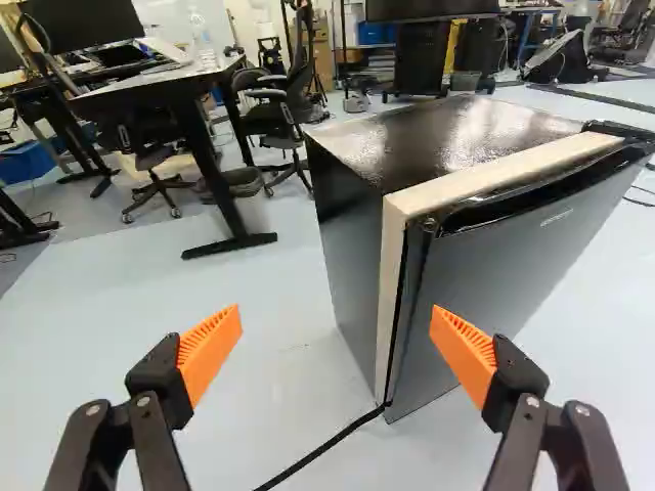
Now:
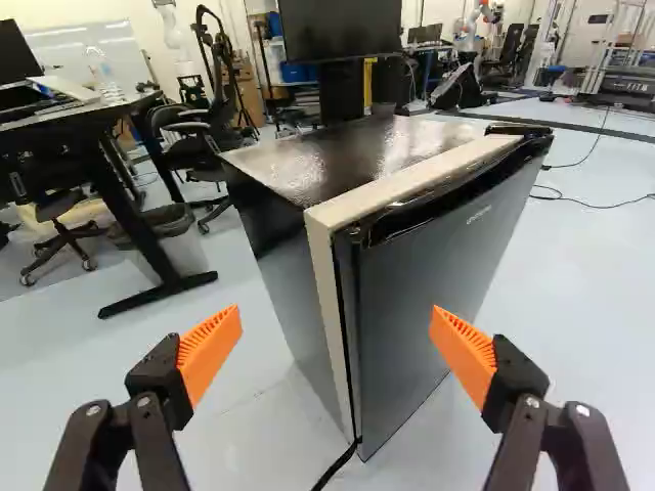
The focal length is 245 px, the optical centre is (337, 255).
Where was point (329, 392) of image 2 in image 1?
[367, 357]
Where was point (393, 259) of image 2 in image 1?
[460, 249]
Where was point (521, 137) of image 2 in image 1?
[621, 139]
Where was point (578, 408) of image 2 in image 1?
on the gripper
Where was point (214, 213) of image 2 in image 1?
[279, 178]
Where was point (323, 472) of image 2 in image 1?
[347, 425]
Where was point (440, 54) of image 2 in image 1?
[544, 17]
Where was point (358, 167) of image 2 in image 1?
[438, 154]
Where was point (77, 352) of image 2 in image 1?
[163, 283]
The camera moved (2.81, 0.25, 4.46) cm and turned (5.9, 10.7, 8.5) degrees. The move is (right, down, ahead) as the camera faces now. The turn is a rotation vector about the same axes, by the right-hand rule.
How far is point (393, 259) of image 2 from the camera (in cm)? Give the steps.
Match in image 1: (460, 249)
Lens distortion: small
Corrected for the turn = (460, 249) rotated by (-5.9, -10.7, -8.5) degrees = (407, 260)
Shift in x = 407 - 393 = 14 px
Pixels from centre = 407 - 337 = 70 px
Depth = (focal length * move right - pixels from centre * move ahead) / shift = (245 * 2.81 - 70 * 4.46) / 14 = (688.45 - 312.2) / 14 = 376.25 / 14 = 26.9 cm
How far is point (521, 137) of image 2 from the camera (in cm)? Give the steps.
Match in image 1: (621, 139)
Lens distortion: too large to triangulate
Depth ~ 41.9 cm
